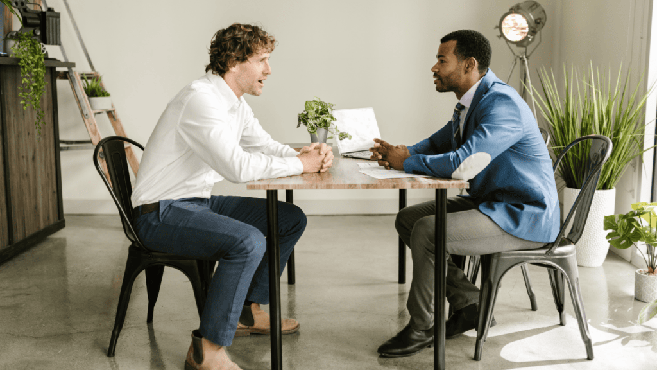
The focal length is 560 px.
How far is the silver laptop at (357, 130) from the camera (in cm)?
272.7
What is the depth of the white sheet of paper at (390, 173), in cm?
212.1
